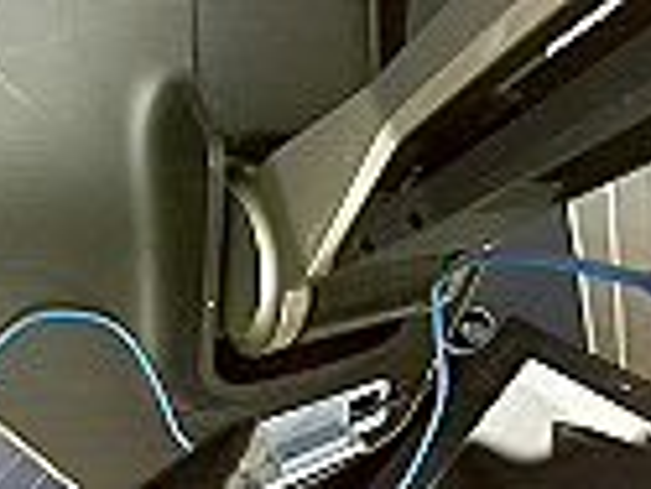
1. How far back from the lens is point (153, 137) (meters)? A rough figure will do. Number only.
0.28
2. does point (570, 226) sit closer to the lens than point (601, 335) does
Yes.
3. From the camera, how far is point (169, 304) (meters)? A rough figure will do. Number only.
0.30
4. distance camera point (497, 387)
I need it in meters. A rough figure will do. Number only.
0.95
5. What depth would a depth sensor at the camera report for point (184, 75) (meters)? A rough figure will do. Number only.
0.29
